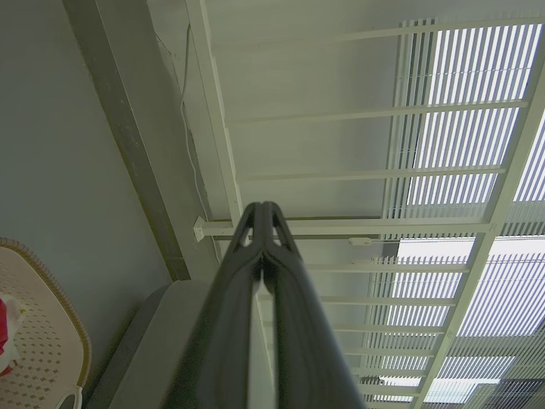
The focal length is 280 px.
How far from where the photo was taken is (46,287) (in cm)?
35.5

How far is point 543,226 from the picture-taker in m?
1.07

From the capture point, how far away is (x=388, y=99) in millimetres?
911

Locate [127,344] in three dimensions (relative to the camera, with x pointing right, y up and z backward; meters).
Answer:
(-0.329, -0.319, -0.609)

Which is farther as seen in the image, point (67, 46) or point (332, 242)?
point (332, 242)

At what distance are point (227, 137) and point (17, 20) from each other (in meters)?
0.51

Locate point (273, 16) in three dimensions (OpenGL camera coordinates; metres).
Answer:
(0.004, 0.551, -0.790)

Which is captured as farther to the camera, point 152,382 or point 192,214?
point 192,214

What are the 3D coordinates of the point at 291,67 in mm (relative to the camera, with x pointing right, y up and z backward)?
(60, 442, -884)

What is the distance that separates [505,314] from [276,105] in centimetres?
134.9

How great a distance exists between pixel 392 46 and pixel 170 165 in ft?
2.47

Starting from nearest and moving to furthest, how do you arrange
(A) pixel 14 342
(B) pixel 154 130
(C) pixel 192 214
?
(A) pixel 14 342
(B) pixel 154 130
(C) pixel 192 214

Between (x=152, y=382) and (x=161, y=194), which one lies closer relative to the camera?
(x=152, y=382)

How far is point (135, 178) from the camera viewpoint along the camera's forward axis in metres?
0.73

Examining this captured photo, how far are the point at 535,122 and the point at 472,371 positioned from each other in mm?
1382

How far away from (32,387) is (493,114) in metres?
1.19

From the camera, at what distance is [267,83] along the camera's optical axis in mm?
915

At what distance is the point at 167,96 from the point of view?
807mm

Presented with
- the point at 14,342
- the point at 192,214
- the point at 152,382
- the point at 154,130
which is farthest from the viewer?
the point at 192,214

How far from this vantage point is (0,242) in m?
0.28

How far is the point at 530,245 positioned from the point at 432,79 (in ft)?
2.59

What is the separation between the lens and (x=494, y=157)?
87.2 cm

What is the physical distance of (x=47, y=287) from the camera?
355 millimetres
